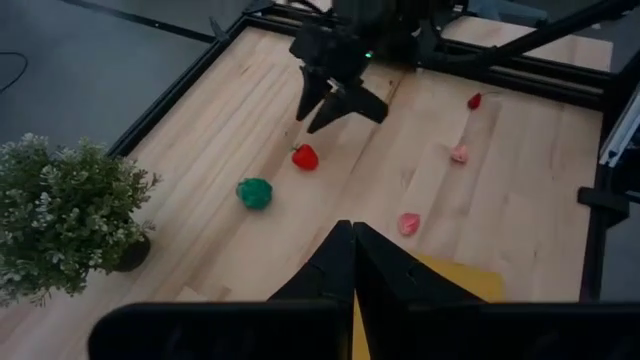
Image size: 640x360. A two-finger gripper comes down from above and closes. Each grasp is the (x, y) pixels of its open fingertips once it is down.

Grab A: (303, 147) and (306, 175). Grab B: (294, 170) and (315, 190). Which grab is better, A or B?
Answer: A

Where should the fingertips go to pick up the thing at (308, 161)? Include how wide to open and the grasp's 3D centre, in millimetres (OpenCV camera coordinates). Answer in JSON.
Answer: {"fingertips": [[287, 166], [323, 157]], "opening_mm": 60, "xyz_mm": [-27, -34, 532]}

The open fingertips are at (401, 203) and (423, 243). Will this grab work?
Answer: Yes

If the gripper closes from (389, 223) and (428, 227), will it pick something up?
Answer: Yes

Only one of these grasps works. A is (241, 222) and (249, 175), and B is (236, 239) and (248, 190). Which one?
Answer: A

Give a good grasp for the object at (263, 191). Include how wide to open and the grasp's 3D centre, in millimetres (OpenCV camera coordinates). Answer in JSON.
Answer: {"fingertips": [[236, 200], [276, 195]], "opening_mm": 64, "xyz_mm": [-102, 23, 504]}

